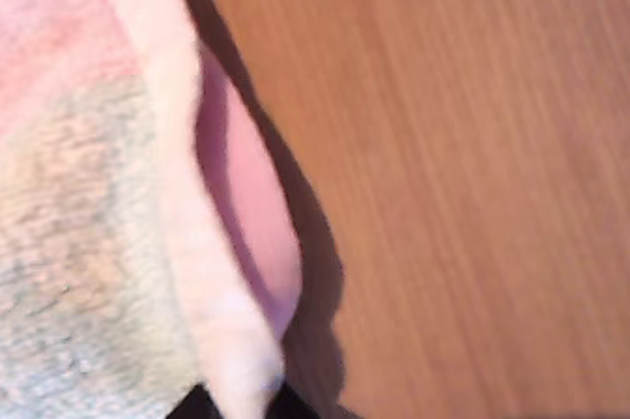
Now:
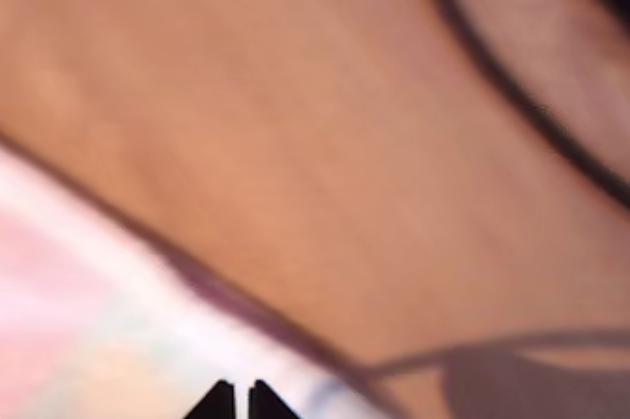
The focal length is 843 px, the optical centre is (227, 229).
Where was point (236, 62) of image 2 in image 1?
out of view
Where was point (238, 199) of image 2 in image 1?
out of view
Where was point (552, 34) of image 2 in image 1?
out of view
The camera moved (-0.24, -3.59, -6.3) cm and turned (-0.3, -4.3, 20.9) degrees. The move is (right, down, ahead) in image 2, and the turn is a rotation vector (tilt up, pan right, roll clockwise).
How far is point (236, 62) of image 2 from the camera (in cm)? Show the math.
Match in image 1: out of view, so can't triangulate
Depth ~ 21.9 cm
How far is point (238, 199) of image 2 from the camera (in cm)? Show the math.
Match in image 1: out of view, so can't triangulate
Depth ~ 21.5 cm
